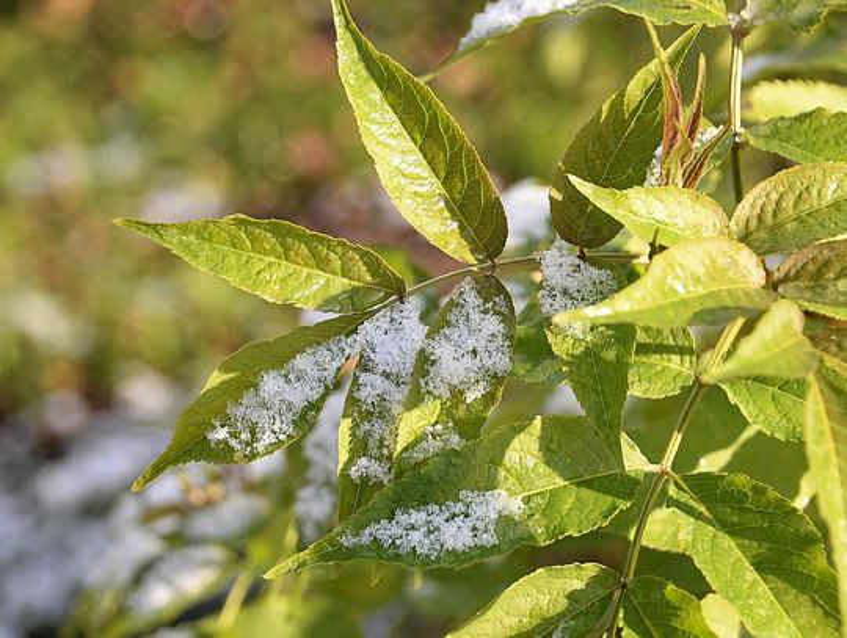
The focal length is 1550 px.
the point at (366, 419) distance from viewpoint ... 363 mm
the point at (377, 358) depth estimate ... 368 mm
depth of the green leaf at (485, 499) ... 341 mm
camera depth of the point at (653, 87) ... 350 mm
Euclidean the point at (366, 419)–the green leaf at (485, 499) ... 38 mm
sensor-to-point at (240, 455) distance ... 354 mm
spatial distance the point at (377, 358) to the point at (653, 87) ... 90 mm
